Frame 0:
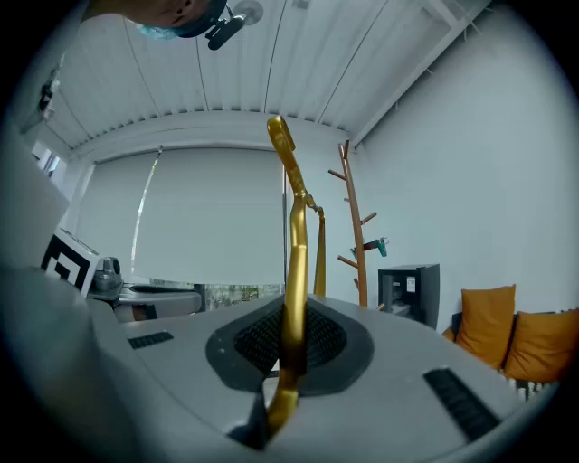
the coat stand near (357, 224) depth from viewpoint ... 0.55 m
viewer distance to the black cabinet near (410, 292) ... 0.75 m
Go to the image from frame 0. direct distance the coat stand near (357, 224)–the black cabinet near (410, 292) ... 0.76 m
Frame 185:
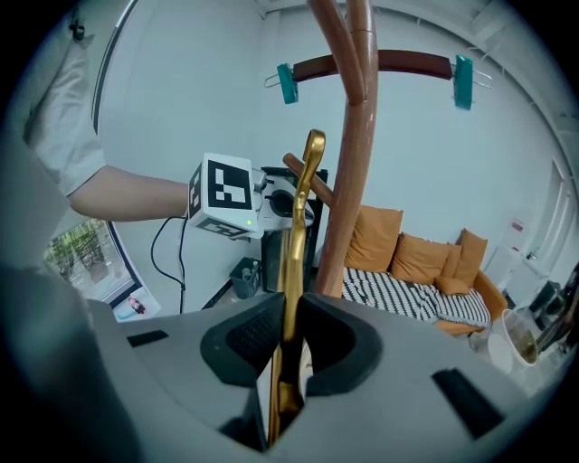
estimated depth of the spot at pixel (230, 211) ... 0.13 m
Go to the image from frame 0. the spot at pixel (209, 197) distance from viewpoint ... 1.39 m
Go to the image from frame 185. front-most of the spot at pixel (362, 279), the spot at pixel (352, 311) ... The spot at pixel (352, 311)
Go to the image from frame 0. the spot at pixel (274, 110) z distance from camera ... 1.45 m
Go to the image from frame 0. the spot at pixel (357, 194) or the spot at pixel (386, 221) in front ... The spot at pixel (386, 221)
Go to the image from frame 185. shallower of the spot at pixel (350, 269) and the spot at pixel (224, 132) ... The spot at pixel (224, 132)
